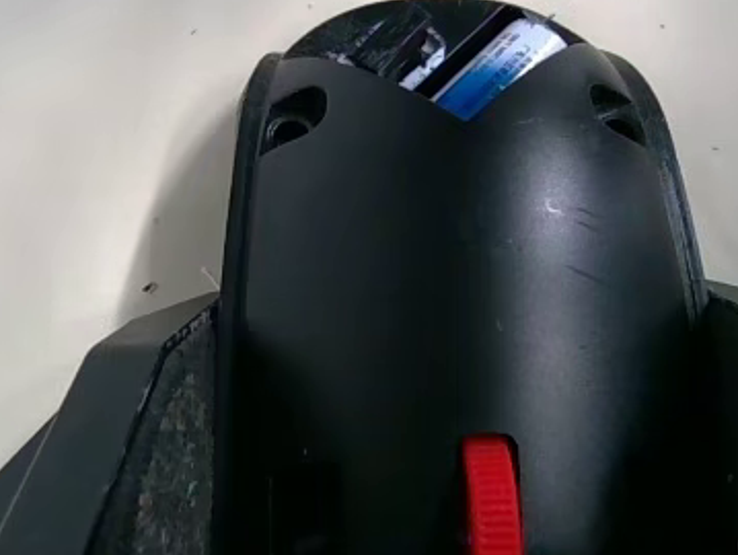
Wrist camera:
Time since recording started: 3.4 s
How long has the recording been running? It has been running for 3.4 seconds.
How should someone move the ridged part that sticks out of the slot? Gently, gripping it by its ridges
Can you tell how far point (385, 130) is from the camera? About 10.3cm.
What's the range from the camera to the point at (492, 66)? About 10.7cm.
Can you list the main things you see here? Black plastic casing, red ridged wheel, blue-and-white labelled item, pale surface
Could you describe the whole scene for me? A smooth black plastic casing with a few light scratches fills most of the view, with a red ridged part poking out of a slot near the bottom. At the top, a blue-and-white labelled item shows through a V-shaped opening. The surface behind is pale, with a few small dark specks on it.
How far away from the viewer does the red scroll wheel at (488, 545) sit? About 7.4cm.
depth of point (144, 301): About 12.7cm.
